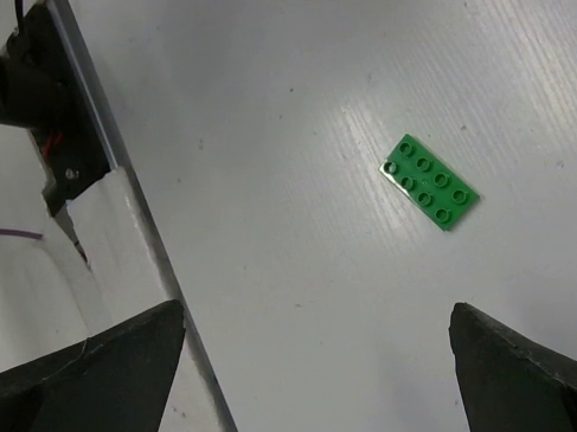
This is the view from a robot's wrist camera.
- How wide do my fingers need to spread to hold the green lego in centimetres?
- For the green lego, the width is 3.0 cm.
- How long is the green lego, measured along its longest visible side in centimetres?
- Measured end to end, the green lego is approximately 6.3 cm.
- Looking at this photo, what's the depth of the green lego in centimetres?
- Relative to the camera, the green lego sits at a depth of 31.2 cm.
